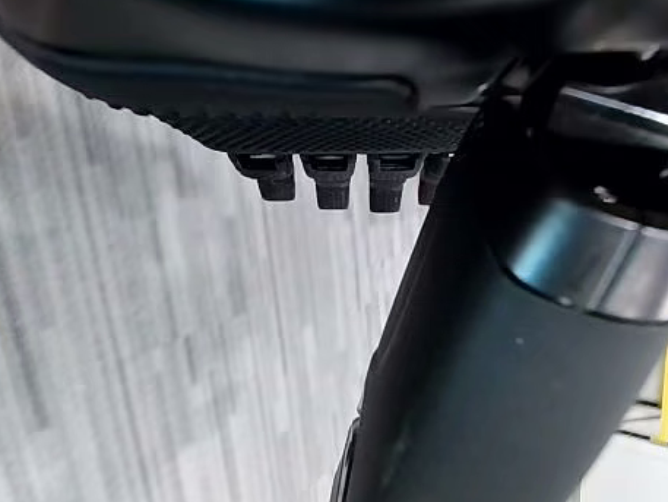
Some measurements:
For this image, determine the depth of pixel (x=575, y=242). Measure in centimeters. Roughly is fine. 5 centimeters
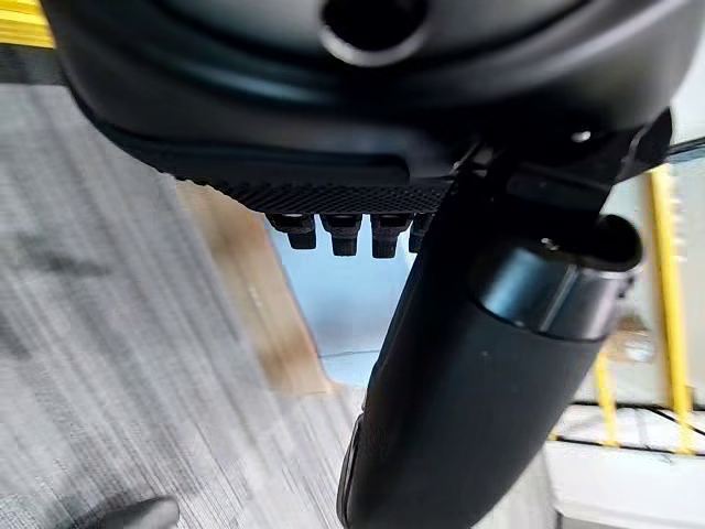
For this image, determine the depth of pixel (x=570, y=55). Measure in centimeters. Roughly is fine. 4 centimeters
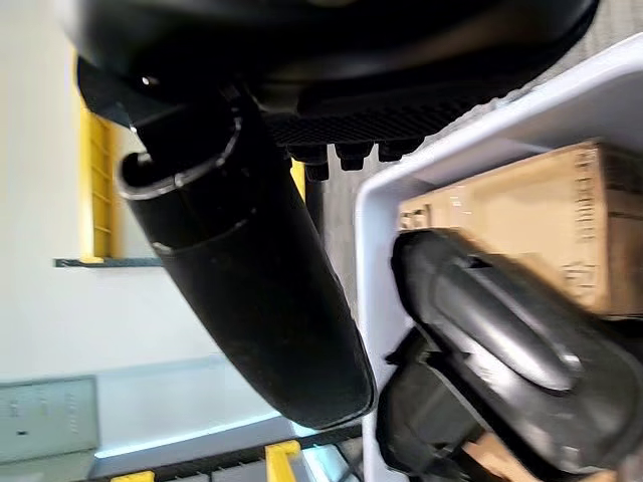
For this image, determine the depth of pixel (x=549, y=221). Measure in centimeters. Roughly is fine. 27 centimeters
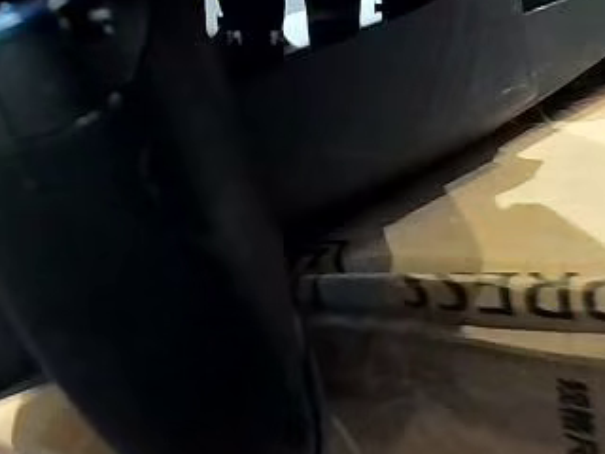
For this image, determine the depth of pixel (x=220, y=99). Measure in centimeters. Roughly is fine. 7 centimeters
